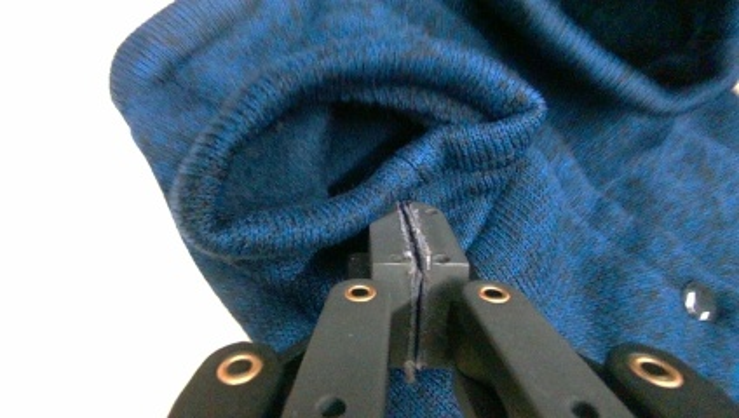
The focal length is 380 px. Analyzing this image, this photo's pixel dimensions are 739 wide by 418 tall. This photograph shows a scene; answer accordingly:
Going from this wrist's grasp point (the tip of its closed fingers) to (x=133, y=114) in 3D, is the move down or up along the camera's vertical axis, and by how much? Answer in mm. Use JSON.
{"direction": "up", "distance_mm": 36}

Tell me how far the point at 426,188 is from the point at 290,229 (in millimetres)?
36

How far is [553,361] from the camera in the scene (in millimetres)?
55

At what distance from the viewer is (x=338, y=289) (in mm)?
73

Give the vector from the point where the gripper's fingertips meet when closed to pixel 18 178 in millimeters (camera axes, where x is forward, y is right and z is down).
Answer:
(1, -117, -17)

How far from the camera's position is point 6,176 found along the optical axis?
4.47 inches

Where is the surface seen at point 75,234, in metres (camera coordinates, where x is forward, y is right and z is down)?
(0.114, -0.090, 0.008)

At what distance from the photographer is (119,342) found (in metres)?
0.109

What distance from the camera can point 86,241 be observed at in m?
0.114

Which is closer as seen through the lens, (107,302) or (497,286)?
(497,286)

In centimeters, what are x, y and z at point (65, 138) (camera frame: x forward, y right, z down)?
(12.1, -9.9, -2.3)

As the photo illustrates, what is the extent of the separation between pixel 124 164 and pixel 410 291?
0.339ft

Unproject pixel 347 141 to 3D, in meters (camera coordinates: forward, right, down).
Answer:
(0.119, -0.007, -0.021)

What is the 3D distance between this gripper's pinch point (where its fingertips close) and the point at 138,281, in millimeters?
81

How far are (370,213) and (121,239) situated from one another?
0.081 metres

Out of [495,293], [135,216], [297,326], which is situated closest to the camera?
[495,293]

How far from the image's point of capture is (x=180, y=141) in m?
0.110

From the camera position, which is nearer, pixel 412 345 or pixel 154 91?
pixel 412 345

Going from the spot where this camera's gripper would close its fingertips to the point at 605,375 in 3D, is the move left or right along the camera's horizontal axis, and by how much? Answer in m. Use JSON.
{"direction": "right", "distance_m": 0.026}

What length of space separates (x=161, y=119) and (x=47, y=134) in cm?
4.3

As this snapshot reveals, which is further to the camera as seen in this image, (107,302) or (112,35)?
(112,35)

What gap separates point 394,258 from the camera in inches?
3.08

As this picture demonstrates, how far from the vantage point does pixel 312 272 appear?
0.094 m

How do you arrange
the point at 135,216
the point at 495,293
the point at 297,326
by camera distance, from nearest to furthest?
the point at 495,293 < the point at 297,326 < the point at 135,216

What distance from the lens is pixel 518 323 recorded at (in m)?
0.064
